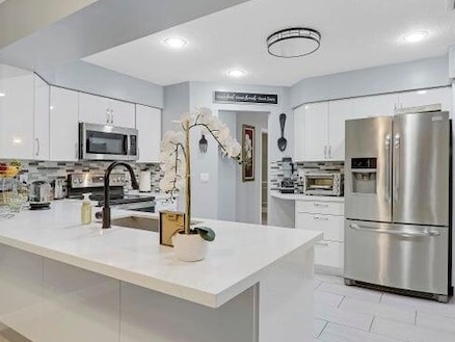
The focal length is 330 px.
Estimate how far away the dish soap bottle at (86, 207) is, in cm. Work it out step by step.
Edges: (86, 193), (86, 224)
Actual span ~ 18.8 cm
Span in the image = 224 - 193 = 31 px
Depth = focal length * actual span / span in the image = 330 * 18.8 / 31 = 200.1 cm
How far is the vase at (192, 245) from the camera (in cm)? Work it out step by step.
Edges: (173, 247), (207, 247)
Actual span ~ 13.1 cm
Span in the image = 207 - 173 = 34 px
Depth = focal length * actual span / span in the image = 330 * 13.1 / 34 = 127.1 cm
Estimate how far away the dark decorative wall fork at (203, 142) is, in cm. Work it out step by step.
Edges: (202, 133), (203, 153)
Actual span ~ 26.6 cm
Span in the image = sqrt((203 - 202)**2 + (153 - 133)**2) = 20 px
Depth = focal length * actual span / span in the image = 330 * 26.6 / 20 = 438.9 cm
